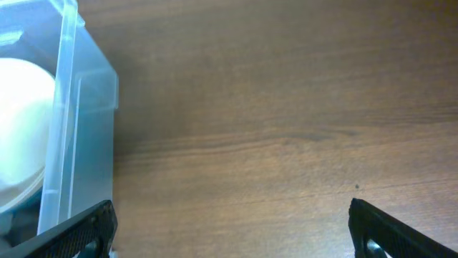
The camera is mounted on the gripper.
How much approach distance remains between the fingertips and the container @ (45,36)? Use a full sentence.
Depth-wise, along the approach, the container @ (45,36) lies in front of the fingers by 26.1 centimeters.

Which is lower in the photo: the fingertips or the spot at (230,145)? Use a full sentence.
In the photo, the fingertips appear lower than the spot at (230,145).

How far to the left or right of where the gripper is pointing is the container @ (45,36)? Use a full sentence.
The side-to-side move that centers the gripper on the container @ (45,36) is 24.8 centimeters to the left.

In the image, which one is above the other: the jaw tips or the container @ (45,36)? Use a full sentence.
In the image, the container @ (45,36) is above the jaw tips.

